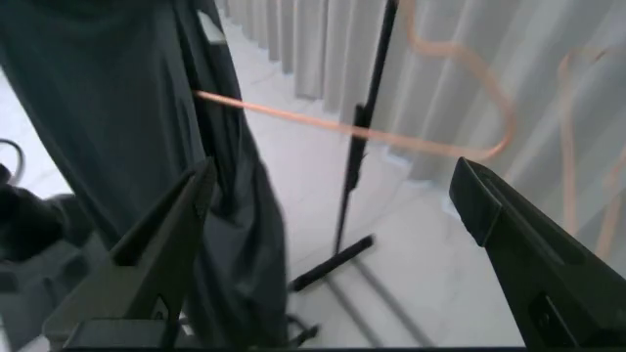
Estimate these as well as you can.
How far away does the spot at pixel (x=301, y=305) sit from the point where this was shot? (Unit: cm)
117.0 centimetres.
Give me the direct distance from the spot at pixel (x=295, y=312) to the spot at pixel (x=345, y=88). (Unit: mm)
1151 millimetres.
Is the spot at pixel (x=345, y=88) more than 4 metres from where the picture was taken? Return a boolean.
False
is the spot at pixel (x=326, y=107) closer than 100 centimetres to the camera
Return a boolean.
False
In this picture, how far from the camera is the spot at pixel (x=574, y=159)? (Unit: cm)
98.2 centimetres.
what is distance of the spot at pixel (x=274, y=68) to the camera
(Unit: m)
2.312 metres.
